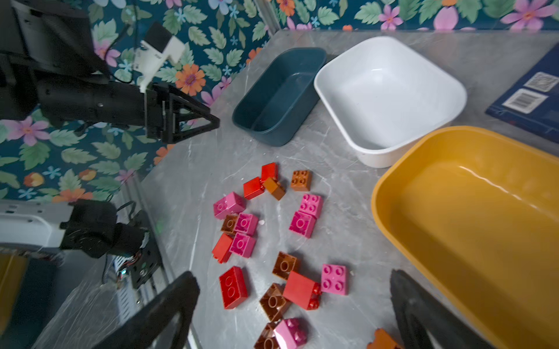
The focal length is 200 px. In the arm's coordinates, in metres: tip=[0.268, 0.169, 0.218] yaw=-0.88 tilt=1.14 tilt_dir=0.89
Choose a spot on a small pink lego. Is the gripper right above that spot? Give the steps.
Small pink lego: at (334, 278)
Going straight down, the gripper lands at: (357, 309)
Offset right in the picture ~ -0.019 m
Offset up in the picture ~ 0.032 m
Picture right, in the arm's axes = (cos(yaw), sin(yaw)) = (cos(-0.88), sin(-0.88)) = (0.637, -0.771)
Picture up, in the arm's axes = (-sin(yaw), cos(yaw)) = (0.771, 0.637)
Move = offset right * picture right + offset up * picture up = -0.019 * (0.637, -0.771) + 0.032 * (0.771, 0.637) = (0.013, 0.035) m
Goal = tip + move = (0.268, 0.169) + (0.013, 0.035) = (0.281, 0.204) m
Distance to move = sqrt(0.013**2 + 0.035**2) = 0.037 m
Lined up (within 0.02 m)? 0.037 >= 0.02, so no
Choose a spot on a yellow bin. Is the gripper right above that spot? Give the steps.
Yellow bin: at (466, 198)
Going straight down, the gripper lands at: (357, 309)
Offset right in the picture ~ 0.160 m
Offset up in the picture ~ 0.109 m
Picture right, in the arm's axes = (cos(yaw), sin(yaw)) = (cos(-0.88), sin(-0.88)) = (0.637, -0.771)
Picture up, in the arm's axes = (-sin(yaw), cos(yaw)) = (0.771, 0.637)
Move = offset right * picture right + offset up * picture up = 0.160 * (0.637, -0.771) + 0.109 * (0.771, 0.637) = (0.186, -0.054) m
Goal = tip + move = (0.268, 0.169) + (0.186, -0.054) = (0.454, 0.115) m
Distance to move = sqrt(0.186**2 + (-0.054)**2) = 0.194 m
Lined up (within 0.02 m)? 0.194 >= 0.02, so no
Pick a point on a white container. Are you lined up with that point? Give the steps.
White container: at (389, 96)
Going straight down, the gripper lands at: (357, 309)
Offset right in the picture ~ 0.127 m
Offset up in the picture ~ 0.323 m
Picture right, in the arm's axes = (cos(yaw), sin(yaw)) = (cos(-0.88), sin(-0.88)) = (0.637, -0.771)
Picture up, in the arm's axes = (-sin(yaw), cos(yaw)) = (0.771, 0.637)
Move = offset right * picture right + offset up * picture up = 0.127 * (0.637, -0.771) + 0.323 * (0.771, 0.637) = (0.330, 0.108) m
Goal = tip + move = (0.268, 0.169) + (0.330, 0.108) = (0.598, 0.277) m
Distance to move = sqrt(0.330**2 + 0.108**2) = 0.347 m
Lined up (within 0.02 m)? 0.347 >= 0.02, so no
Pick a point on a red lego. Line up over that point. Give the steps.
Red lego: at (231, 280)
Going straight down, the gripper lands at: (357, 309)
Offset right in the picture ~ -0.187 m
Offset up in the picture ~ 0.038 m
Picture right, in the arm's axes = (cos(yaw), sin(yaw)) = (cos(-0.88), sin(-0.88)) = (0.637, -0.771)
Picture up, in the arm's axes = (-sin(yaw), cos(yaw)) = (0.771, 0.637)
Move = offset right * picture right + offset up * picture up = -0.187 * (0.637, -0.771) + 0.038 * (0.771, 0.637) = (-0.090, 0.168) m
Goal = tip + move = (0.268, 0.169) + (-0.090, 0.168) = (0.178, 0.337) m
Distance to move = sqrt((-0.090)**2 + 0.168**2) = 0.191 m
Lined up before moving (within 0.02 m)? 0.191 >= 0.02, so no
